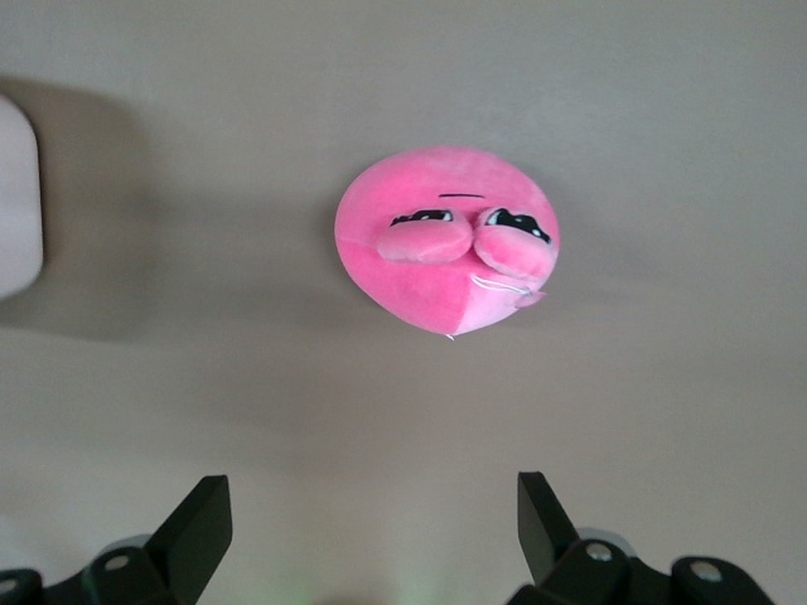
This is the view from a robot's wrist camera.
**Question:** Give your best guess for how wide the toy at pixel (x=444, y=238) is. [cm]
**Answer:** 17.0 cm, roughly.

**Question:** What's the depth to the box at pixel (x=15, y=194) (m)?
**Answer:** The camera is 0.447 m from the box at pixel (x=15, y=194).

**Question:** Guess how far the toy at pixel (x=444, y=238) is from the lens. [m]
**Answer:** Close to 0.298 m.

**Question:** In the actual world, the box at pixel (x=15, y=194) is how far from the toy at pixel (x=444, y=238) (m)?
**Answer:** Roughly 0.417 m in a straight line.

